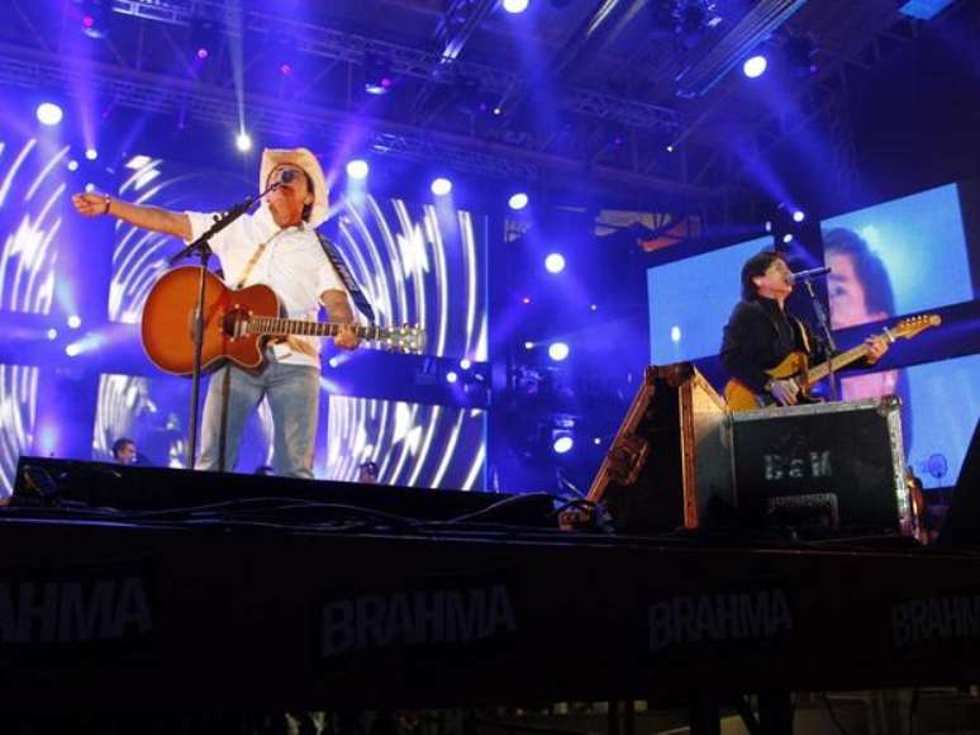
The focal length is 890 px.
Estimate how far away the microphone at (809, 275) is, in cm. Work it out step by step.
Opposite edges: (792, 278), (830, 270)
Actual size across the line of sight ≈ 23.3 cm
Size in the image = √((830 − 792)² + (278 − 270)²) = 39 px
Distance = focal length × actual size / size in the image = 890 × 23.3 / 39 = 531.7 cm
